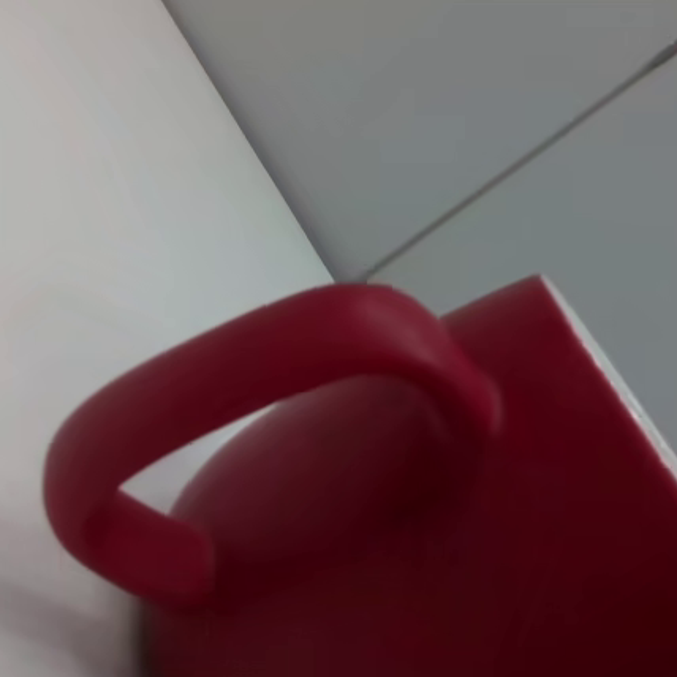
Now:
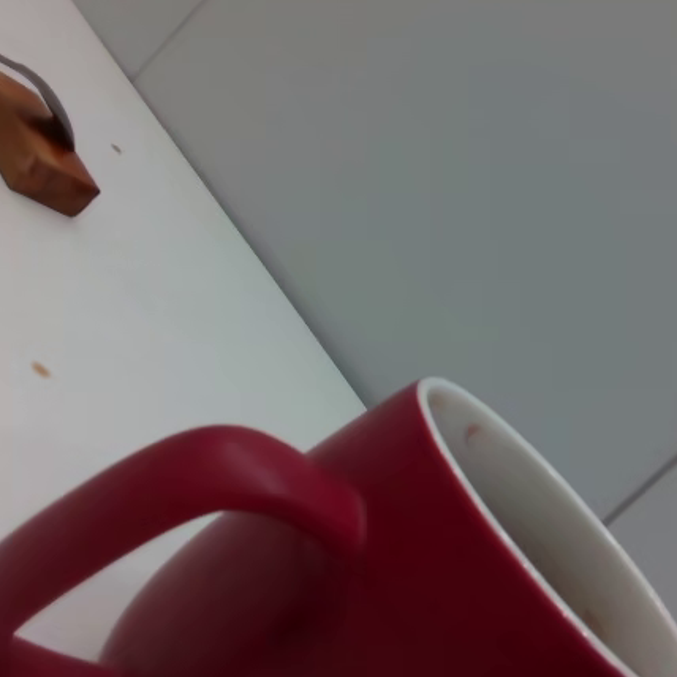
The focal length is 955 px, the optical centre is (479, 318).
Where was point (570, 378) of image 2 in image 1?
[430, 97]
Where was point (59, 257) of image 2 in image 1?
out of view
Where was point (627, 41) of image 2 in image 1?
out of view
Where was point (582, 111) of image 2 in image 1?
out of view
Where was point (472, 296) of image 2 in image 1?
[345, 9]
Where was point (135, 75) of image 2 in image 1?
out of view
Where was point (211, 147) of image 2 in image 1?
out of view
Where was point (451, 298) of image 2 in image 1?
[324, 9]
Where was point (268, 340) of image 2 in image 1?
[132, 11]
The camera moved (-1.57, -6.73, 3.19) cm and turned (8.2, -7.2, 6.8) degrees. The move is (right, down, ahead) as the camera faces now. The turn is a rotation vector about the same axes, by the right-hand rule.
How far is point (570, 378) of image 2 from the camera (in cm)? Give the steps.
Match in image 1: (430, 97)
Lens distortion: small
Corrected for the turn = (430, 97) rotated by (-8.2, 7.2, -6.8) degrees = (533, 237)
Disparity in y = 237 - 378 = -141 px
Pixels from centre = 237 - 318 = -81 px
Depth = (focal length * move down - pixels from centre * move ahead) / disparity = (955 * (-6.73) - (-81) * 3.19) / (-141) = (-6427.15 - (-258.39)) / (-141) = -6168.76 / (-141) = 43.8 cm
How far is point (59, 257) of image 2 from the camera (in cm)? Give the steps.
Match in image 1: out of view, so can't triangulate
Depth by eye: about 31.8 cm
